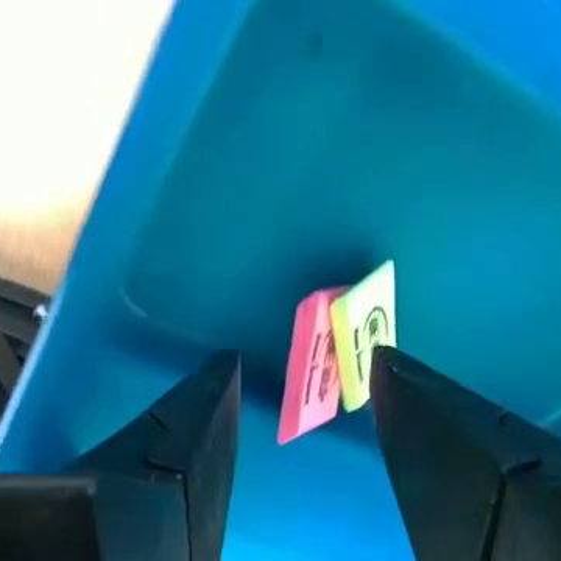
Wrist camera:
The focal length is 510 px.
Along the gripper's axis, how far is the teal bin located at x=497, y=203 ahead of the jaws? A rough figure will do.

about 5 centimetres

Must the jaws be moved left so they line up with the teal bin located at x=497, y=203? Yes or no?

no

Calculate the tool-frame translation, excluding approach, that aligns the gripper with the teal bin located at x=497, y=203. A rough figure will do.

right by 6 centimetres, then up by 3 centimetres

